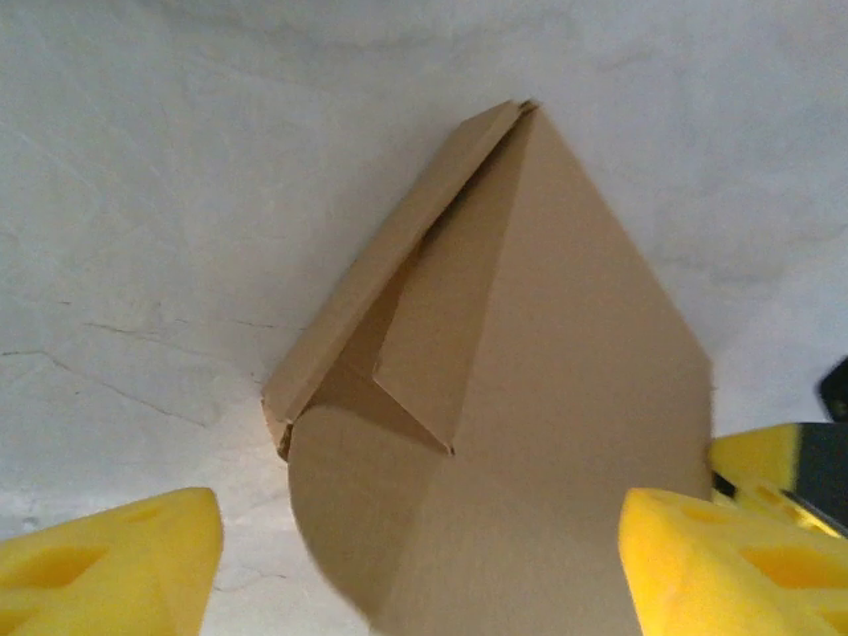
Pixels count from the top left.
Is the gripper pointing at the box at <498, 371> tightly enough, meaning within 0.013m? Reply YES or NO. NO
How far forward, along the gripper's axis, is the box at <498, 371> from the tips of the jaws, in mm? about 63mm
